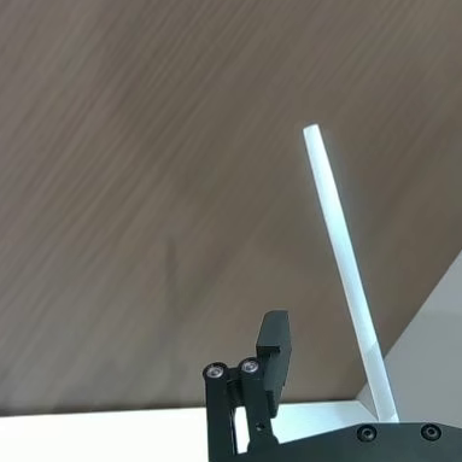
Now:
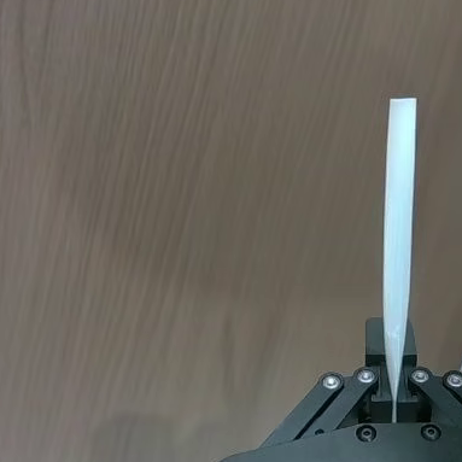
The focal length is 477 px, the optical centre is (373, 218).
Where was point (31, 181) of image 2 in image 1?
[109, 29]
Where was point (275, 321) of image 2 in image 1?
[256, 250]
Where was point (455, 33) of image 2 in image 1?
out of view
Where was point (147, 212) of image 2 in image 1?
[188, 100]
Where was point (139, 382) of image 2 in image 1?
[125, 253]
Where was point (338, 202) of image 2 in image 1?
[344, 163]
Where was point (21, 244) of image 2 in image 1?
[80, 79]
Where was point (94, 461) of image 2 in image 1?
[62, 310]
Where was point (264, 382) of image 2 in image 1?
[227, 306]
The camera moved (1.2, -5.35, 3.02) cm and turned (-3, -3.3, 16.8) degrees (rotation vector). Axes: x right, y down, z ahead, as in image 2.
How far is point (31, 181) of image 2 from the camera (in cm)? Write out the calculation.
Same point in image 1: (109, 29)
Lens distortion: small
Without the rotation = (109, 29) rotated by (3, 3.3, -16.8) degrees = (94, 87)
Shift in y = 87 - 181 = -94 px
Pixels from centre = 87 - 218 = -131 px
Depth = (focal length * move down - pixels from centre * move ahead) / shift = (477 * (-5.35) - (-131) * 3.02) / (-94) = (-2551.95 - (-395.62)) / (-94) = -2156.33 / (-94) = 22.9 cm
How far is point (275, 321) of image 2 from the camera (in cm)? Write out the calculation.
Same point in image 1: (256, 250)
Lens distortion: small
Without the rotation = (256, 250) rotated by (3, 3.3, -16.8) degrees = (295, 253)
Shift in y = 253 - 321 = -68 px
Pixels from centre = 253 - 218 = 35 px
Depth = (focal length * move down - pixels from centre * move ahead) / shift = (477 * (-5.35) - 35 * 3.02) / (-68) = (-2551.95 - 105.7) / (-68) = -2657.65 / (-68) = 39.1 cm
